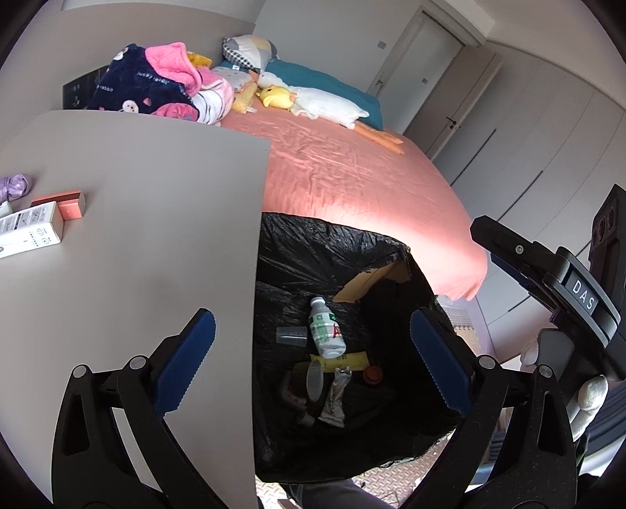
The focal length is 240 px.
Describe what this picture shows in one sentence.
A wrist-view shot of a black gripper with blue pads over a lined bin holding a white bottle and other rubbish, beside a grey table, with a pink-covered bed and pale wardrobes in the background.
Range to the grey tabletop located at (157, 219)? Measure in centimetres.
About 18.1 cm.
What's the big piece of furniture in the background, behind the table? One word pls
Bed
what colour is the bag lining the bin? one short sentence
The bin bag is black.
